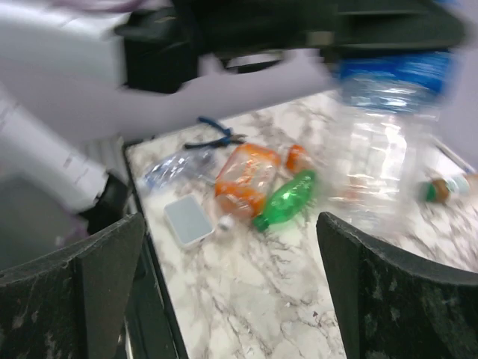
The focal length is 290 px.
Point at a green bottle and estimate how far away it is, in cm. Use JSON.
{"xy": [291, 197], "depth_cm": 56.4}
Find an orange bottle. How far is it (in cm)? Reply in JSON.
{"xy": [244, 179], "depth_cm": 57.4}
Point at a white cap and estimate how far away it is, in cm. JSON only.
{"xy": [226, 222], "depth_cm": 52.9}
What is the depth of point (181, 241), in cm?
53.9
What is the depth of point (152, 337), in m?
0.455
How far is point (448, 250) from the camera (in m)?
0.550
